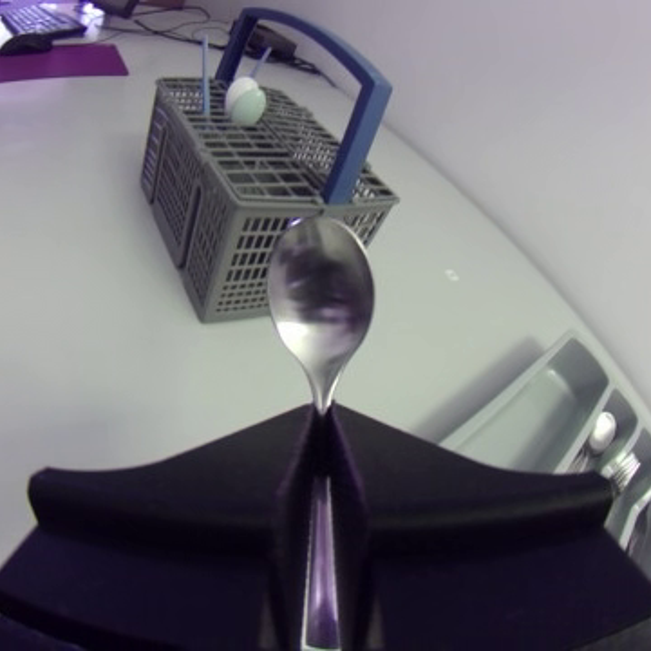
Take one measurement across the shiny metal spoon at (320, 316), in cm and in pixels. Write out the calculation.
Real size ≈ 2.5 cm
Edge pixels: (272, 316), (371, 316)
Apparent size = 371 − 272 = 99 px
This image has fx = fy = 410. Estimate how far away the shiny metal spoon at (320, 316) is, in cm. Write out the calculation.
Depth = focal length × real size / apparent size = 410 × 2.5 / 99 = 10.4 cm
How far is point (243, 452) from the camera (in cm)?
6.2
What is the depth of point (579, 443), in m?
0.310
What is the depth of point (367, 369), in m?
0.349
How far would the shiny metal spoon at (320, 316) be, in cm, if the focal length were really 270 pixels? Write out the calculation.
Depth = focal length × real size / apparent size = 270 × 2.5 / 99 = 6.8 cm
